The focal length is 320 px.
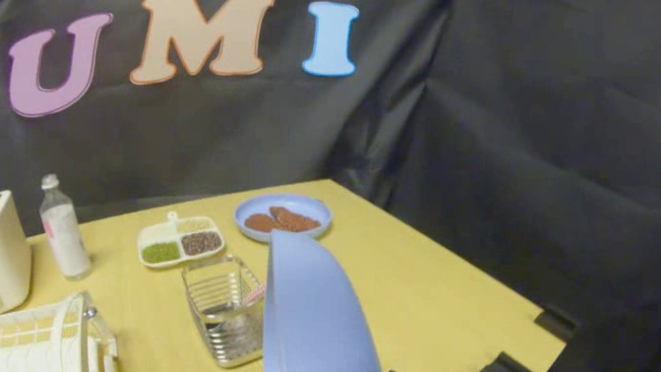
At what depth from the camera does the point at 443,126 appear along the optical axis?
1085 millimetres

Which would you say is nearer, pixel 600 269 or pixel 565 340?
pixel 565 340

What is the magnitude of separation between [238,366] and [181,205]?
0.590 m

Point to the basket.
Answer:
(226, 310)

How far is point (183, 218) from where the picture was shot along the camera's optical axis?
68.6 centimetres

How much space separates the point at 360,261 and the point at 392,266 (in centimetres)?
6.0

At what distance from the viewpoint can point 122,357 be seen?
28.8cm

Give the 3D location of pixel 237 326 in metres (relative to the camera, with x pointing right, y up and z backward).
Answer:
(-0.105, -0.167, -0.306)

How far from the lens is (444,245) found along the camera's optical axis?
1.104 meters

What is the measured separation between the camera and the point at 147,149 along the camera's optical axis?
79.1 cm

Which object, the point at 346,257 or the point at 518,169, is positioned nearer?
the point at 346,257

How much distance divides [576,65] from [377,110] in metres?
0.706

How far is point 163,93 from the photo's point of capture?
2.481 ft

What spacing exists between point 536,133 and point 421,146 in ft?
1.437

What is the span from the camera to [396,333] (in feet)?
1.238

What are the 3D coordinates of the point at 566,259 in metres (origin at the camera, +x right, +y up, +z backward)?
(0.695, -0.210, -0.743)

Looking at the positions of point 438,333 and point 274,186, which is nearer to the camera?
point 438,333

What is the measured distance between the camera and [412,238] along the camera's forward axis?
0.654 m
